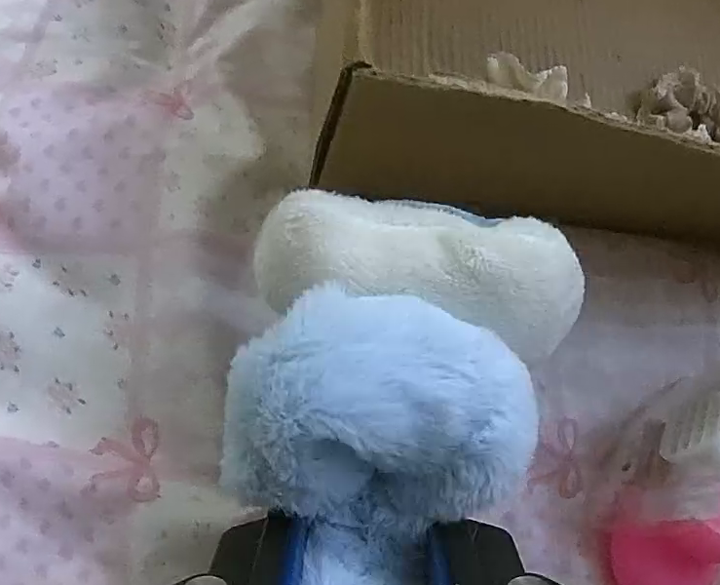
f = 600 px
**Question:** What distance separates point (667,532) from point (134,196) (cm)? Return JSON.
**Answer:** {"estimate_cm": 19.1}

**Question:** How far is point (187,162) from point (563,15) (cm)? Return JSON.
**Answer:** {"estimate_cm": 16.8}

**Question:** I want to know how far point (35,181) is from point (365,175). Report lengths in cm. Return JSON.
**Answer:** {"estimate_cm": 10.6}

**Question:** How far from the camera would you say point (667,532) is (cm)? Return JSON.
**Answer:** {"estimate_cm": 15.0}

